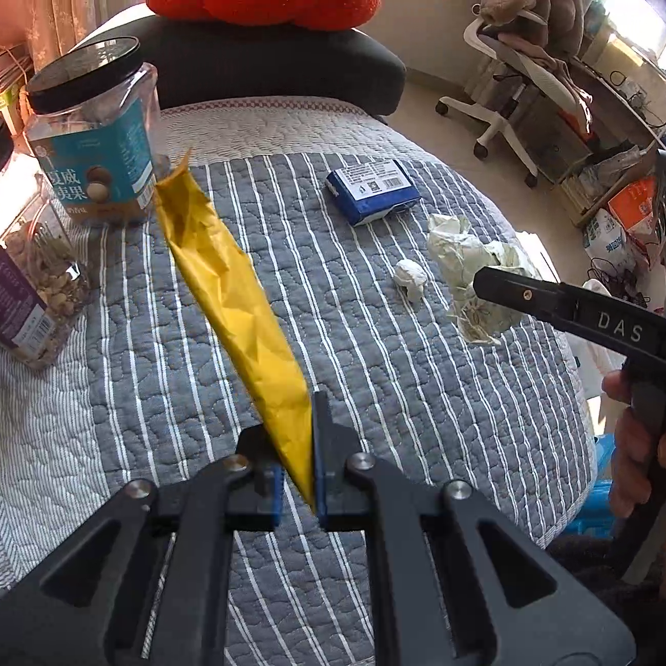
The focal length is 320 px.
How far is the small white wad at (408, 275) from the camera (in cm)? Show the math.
Real size ≈ 3.6 cm
Opposite edges: (398, 262), (423, 294)
Apparent size = √((423 - 398)² + (294 - 262)²) = 41 px
Distance from the camera = focal length · real size / apparent size = 320 · 3.6 / 41 = 28.1 cm
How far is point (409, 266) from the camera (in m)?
0.27
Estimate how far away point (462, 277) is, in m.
0.18
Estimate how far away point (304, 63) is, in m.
0.34
